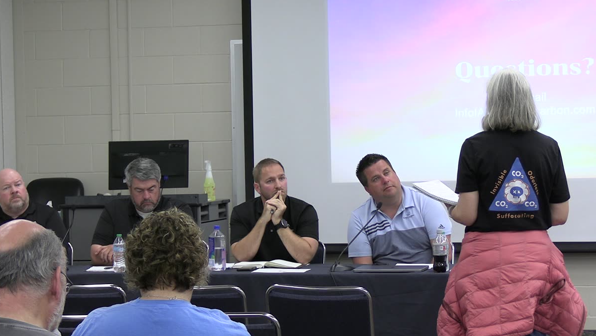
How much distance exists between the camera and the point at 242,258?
6789 mm

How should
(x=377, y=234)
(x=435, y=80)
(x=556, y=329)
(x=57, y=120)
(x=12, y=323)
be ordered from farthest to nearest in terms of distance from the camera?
(x=57, y=120)
(x=435, y=80)
(x=377, y=234)
(x=556, y=329)
(x=12, y=323)

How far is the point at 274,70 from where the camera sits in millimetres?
9046

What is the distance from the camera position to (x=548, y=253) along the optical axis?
13.6 feet

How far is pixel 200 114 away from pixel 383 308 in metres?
4.84

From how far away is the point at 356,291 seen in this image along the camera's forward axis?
5.29m

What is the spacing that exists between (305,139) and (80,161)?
2207 mm

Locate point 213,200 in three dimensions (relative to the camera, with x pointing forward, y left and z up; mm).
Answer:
(8905, 611, -234)

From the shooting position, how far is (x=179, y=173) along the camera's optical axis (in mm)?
8615

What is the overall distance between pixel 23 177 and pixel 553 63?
4499 mm

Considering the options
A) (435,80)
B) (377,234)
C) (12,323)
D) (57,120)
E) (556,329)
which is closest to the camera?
(12,323)

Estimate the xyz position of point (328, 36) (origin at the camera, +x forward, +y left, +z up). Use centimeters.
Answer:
(893, -22, 95)

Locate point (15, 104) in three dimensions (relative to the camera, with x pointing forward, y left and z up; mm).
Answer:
(10346, 2377, 531)

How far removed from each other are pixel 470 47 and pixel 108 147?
2.77 metres

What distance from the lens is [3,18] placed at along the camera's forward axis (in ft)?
33.1

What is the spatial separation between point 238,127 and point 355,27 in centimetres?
137

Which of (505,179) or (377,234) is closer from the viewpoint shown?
(505,179)

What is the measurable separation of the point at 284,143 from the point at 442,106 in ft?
3.93

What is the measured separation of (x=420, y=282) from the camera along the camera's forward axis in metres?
5.24

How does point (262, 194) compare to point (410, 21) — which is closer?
point (262, 194)

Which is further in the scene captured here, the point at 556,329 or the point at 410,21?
the point at 410,21

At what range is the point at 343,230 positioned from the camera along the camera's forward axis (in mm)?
8907

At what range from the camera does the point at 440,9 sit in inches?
342
